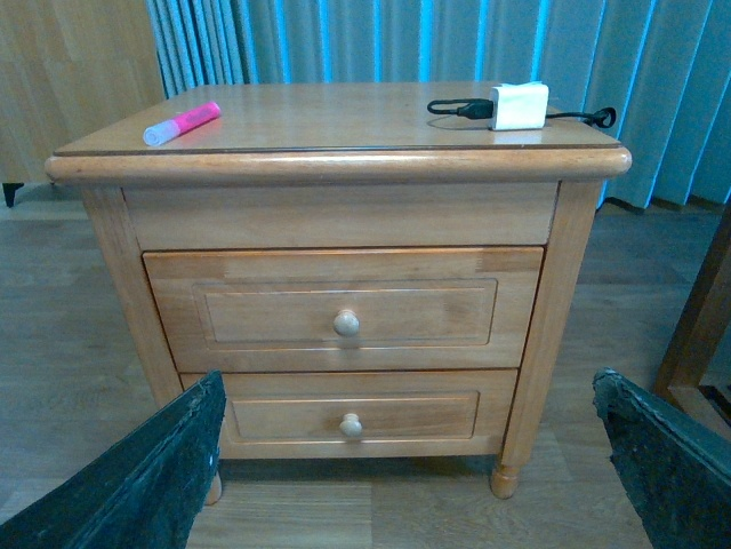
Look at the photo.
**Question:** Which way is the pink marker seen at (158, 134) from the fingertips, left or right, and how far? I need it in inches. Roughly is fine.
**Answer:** 7 inches to the left

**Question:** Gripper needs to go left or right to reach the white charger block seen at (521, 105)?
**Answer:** right

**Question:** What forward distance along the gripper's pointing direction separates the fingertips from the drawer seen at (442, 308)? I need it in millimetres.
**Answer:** 299 millimetres

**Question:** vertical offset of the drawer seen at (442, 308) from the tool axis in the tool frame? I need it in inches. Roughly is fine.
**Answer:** 7 inches down

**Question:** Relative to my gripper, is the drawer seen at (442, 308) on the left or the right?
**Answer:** right

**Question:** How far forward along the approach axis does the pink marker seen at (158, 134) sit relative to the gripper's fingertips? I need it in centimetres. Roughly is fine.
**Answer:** 31 centimetres

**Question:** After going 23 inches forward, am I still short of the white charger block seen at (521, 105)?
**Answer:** no

